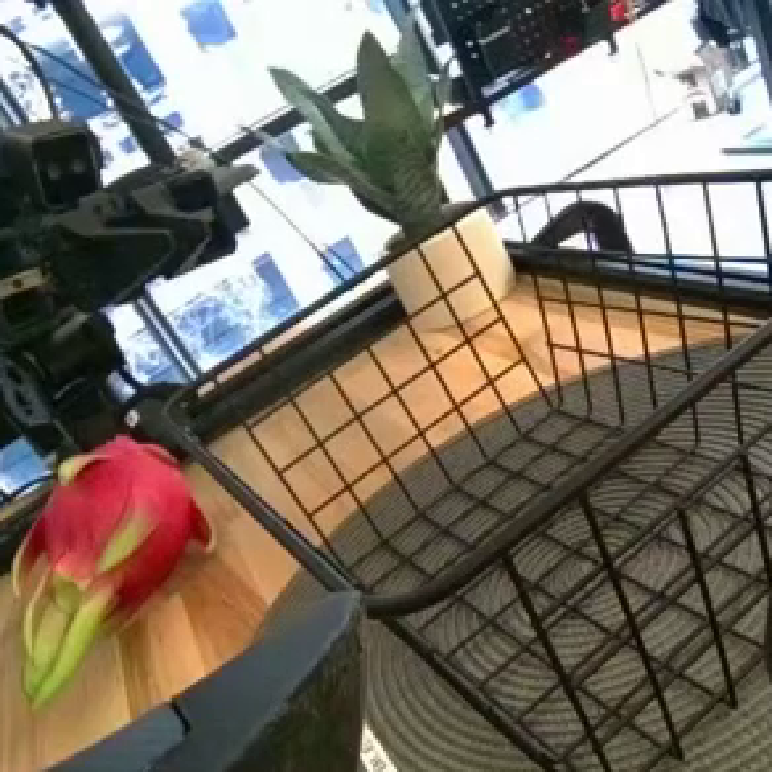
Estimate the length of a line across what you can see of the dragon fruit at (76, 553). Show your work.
Real size ≈ 8.3 cm
Endpoints: (41, 517), (134, 614)
Size in the image = √((134 − 41)² + (614 − 517)²) = 134 px
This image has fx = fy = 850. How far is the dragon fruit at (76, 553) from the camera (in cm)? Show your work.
Depth = focal length × real size ÷ size in the image = 850 × 8.3 ÷ 134 = 52.6 cm
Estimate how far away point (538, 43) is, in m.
2.464
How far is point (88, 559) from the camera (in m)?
0.500
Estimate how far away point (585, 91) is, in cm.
306.3
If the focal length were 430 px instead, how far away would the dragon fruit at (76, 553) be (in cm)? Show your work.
Depth = focal length × real size ÷ size in the image = 430 × 8.3 ÷ 134 = 26.6 cm
